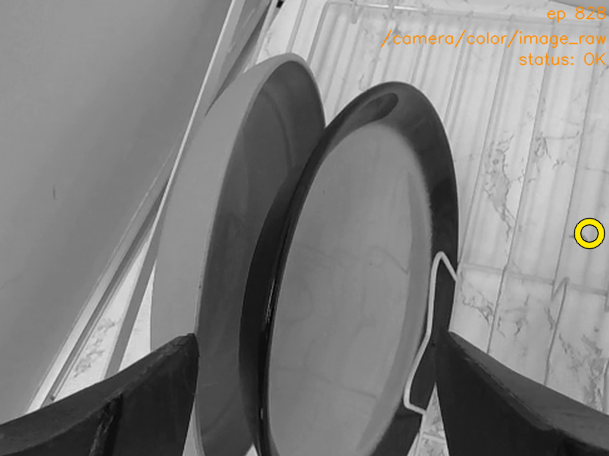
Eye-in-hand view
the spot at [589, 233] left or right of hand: Right.
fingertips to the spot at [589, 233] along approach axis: 155 mm.
